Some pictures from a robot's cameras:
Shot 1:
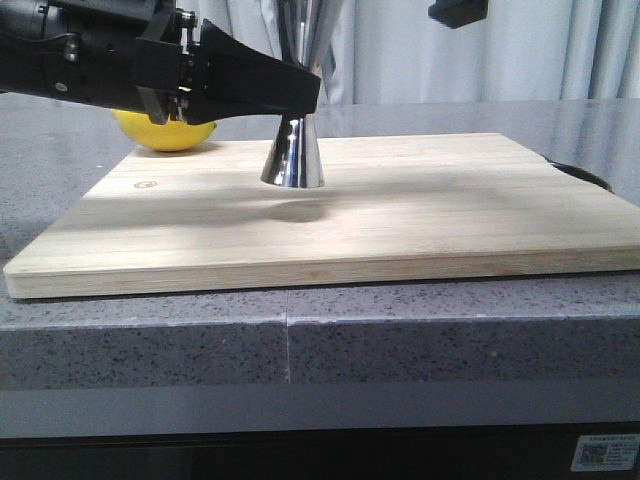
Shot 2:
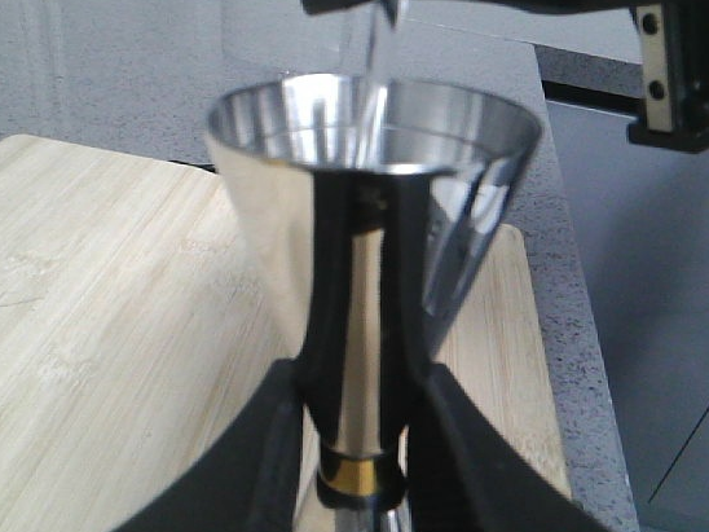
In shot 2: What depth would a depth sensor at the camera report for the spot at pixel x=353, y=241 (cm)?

7.8

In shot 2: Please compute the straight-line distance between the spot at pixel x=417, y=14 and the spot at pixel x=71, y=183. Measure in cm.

54.0

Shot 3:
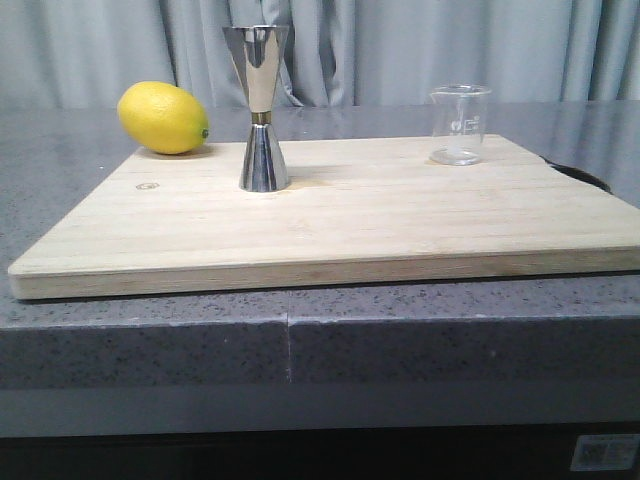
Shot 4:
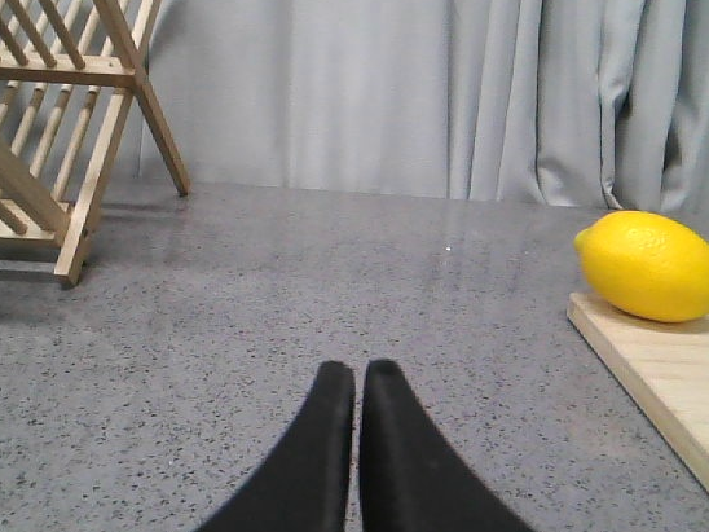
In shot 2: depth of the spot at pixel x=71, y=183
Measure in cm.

31.3

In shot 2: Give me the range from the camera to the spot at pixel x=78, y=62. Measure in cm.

48.0

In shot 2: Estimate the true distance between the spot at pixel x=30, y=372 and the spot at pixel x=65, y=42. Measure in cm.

38.5

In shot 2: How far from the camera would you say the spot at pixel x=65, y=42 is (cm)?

51.1

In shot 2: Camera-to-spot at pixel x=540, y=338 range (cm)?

26.6

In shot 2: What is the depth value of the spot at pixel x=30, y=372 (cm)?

21.7

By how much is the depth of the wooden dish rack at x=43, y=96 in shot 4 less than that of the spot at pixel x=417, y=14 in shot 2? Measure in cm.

20.0

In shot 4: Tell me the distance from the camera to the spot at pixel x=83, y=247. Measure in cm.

46.3

